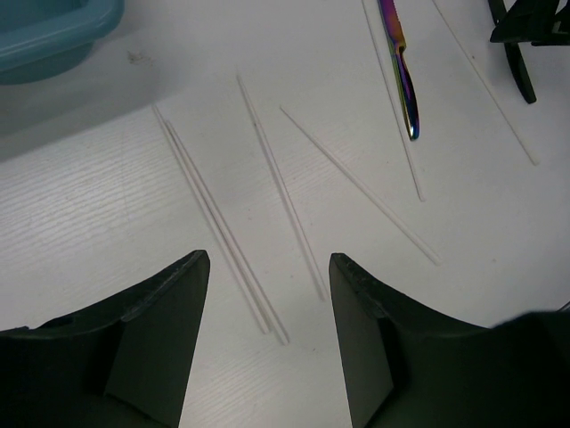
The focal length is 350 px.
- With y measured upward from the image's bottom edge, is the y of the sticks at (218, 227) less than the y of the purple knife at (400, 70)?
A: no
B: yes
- B
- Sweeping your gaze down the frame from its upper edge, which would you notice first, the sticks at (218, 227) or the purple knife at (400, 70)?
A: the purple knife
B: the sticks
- A
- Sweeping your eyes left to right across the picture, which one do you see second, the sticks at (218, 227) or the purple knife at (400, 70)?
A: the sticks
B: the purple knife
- B
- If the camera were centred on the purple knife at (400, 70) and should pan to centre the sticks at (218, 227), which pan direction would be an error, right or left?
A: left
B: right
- B
